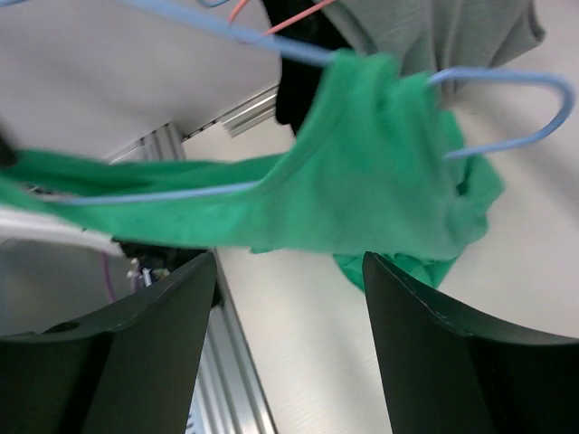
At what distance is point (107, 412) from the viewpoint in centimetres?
6.8

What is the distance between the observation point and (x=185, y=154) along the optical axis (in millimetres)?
677

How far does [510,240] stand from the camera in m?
0.442

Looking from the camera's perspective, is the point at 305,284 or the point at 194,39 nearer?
the point at 305,284

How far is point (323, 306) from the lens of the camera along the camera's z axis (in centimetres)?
47.8

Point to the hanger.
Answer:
(507, 76)

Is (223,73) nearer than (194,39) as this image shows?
No

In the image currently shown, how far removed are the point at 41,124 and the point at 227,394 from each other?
1.836 ft

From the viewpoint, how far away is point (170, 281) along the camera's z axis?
111 mm

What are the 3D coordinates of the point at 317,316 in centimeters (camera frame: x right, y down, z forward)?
(3.6, 12.7, 47.5)

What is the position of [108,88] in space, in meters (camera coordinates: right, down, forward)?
(-0.320, -0.235, 0.614)

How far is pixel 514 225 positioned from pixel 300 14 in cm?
36.5

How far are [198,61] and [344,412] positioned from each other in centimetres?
60.3

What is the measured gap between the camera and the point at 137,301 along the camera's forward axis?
9.4 cm

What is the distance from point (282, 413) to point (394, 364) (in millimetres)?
389

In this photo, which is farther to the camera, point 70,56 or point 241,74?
point 241,74

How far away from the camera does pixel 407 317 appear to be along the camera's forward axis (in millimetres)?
93

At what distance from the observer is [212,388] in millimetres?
476
